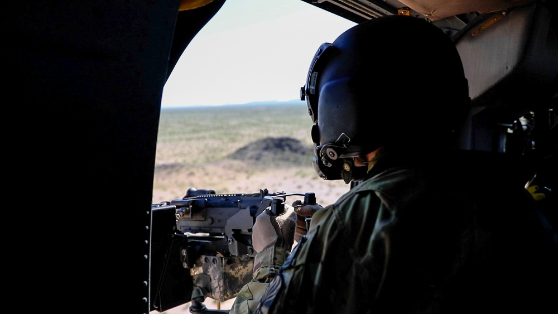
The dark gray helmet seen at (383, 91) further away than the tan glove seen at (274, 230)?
No
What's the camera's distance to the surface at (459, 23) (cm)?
It's roughly 191.2 centimetres from the lens.
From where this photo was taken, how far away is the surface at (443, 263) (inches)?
Close to 39.6 inches.
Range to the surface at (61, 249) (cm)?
I'd estimate 88.4 centimetres.
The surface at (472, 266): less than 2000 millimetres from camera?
Yes
